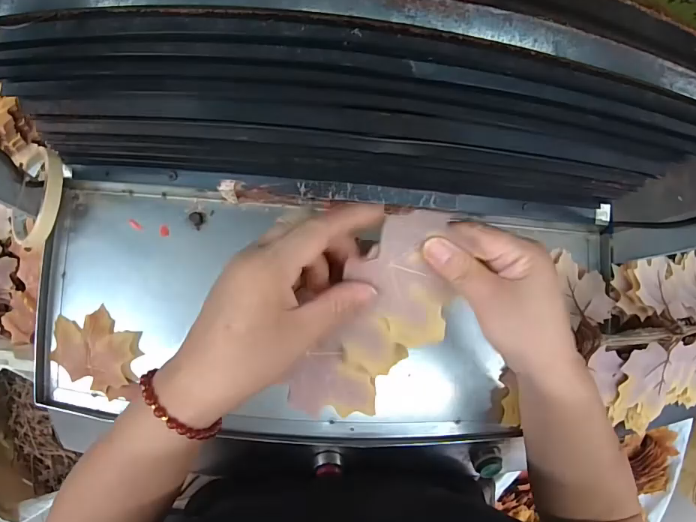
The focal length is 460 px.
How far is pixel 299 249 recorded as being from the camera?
232 mm

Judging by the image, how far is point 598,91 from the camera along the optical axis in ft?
0.692

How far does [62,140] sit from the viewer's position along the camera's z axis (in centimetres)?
28.3

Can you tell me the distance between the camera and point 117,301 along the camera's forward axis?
356 millimetres

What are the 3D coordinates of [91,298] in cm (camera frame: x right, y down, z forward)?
(-22.1, 3.5, 35.4)

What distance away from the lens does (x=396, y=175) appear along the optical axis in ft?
1.130

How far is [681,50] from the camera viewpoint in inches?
6.59

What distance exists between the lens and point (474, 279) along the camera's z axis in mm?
264

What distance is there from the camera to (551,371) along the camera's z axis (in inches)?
9.93

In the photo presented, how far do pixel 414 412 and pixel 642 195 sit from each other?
13.67 inches

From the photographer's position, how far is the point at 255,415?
1.181 feet

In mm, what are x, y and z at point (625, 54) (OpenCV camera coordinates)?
(138, -101, 182)

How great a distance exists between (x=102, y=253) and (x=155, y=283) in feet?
0.190

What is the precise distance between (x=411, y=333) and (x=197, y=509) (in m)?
0.349

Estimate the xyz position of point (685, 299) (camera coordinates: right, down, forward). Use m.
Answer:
(0.340, 0.045, 0.375)
